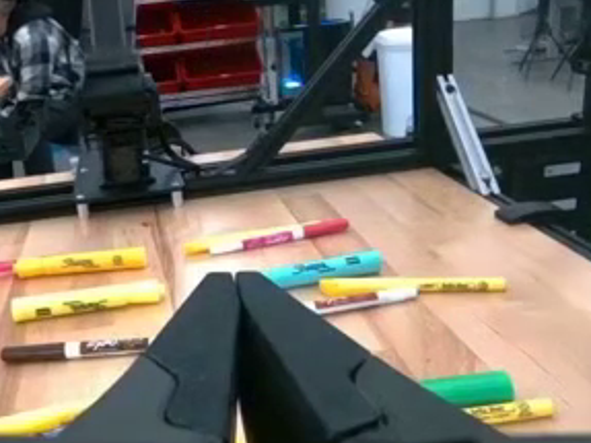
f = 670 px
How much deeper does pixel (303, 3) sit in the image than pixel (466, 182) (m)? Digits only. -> 3.504
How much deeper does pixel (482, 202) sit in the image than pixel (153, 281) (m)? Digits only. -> 0.175
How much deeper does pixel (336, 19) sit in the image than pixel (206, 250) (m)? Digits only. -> 3.786
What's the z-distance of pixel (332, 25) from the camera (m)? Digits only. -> 4.332
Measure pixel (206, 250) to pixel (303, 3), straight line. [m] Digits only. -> 3.922
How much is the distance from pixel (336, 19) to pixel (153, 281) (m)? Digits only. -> 4.119
